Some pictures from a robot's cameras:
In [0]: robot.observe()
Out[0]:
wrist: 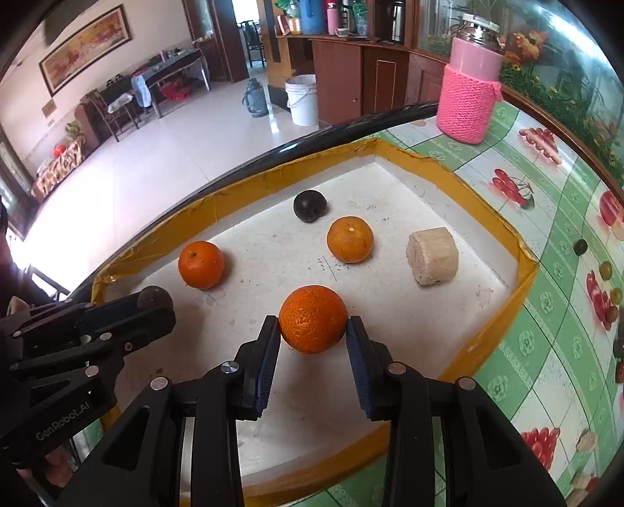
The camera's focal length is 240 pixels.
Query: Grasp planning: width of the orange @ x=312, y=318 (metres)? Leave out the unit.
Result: 0.034
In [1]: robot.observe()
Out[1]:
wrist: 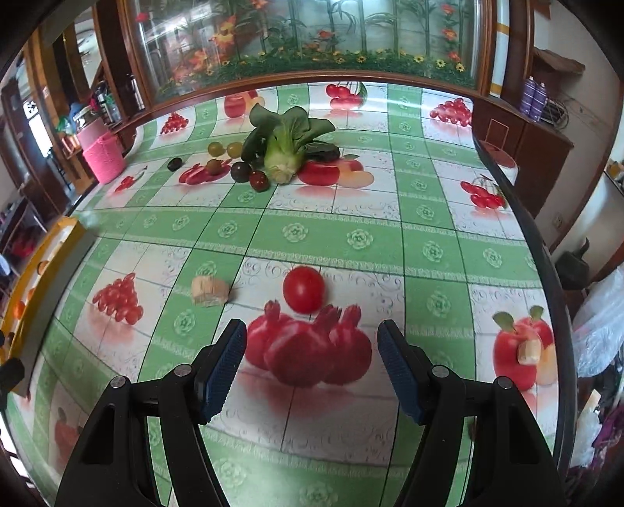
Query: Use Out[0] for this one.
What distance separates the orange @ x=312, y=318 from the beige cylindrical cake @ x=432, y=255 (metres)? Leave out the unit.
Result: 0.082
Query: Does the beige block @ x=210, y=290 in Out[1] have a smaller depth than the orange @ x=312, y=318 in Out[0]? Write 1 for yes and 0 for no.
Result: 0
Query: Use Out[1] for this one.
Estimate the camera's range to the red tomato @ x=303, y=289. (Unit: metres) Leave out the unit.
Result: 0.151
